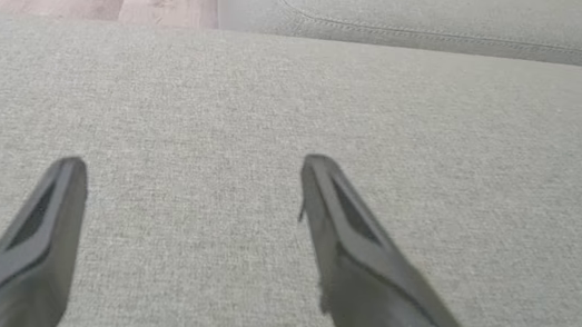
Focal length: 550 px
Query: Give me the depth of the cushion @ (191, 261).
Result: 8.0 inches
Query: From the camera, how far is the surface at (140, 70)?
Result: 12.8 inches
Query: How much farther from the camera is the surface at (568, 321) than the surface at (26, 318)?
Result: 5.9 inches
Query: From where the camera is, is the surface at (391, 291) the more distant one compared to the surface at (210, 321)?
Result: No
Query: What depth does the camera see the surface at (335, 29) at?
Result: 24.4 inches
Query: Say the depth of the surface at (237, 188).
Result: 9.6 inches
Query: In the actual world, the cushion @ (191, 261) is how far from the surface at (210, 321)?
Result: 1.0 inches
